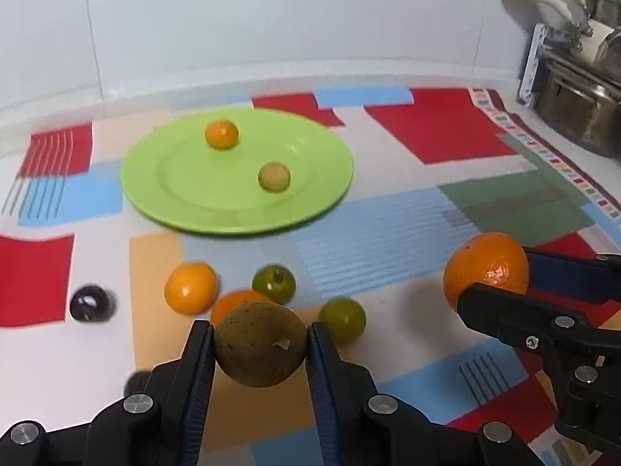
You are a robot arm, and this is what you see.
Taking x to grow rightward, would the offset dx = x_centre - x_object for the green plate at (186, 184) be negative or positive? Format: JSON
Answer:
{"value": "positive"}
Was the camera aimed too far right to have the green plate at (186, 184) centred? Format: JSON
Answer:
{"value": "yes"}
